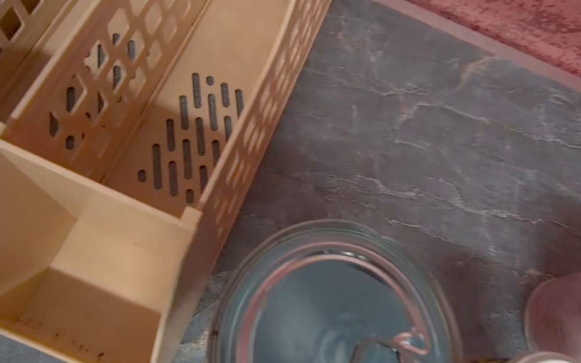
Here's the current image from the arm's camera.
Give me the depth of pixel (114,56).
213 millimetres
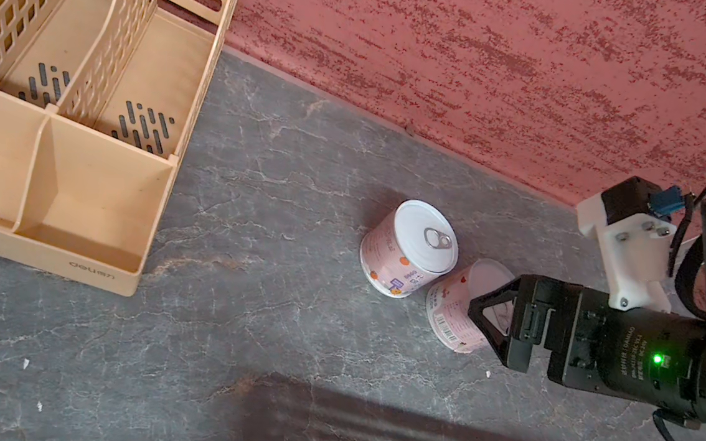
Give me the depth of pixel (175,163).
270 millimetres
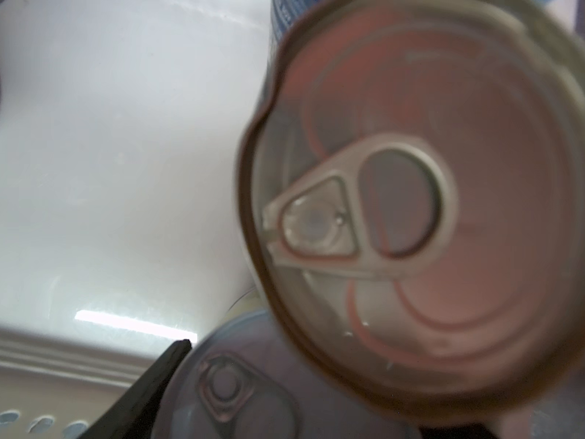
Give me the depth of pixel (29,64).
127 millimetres
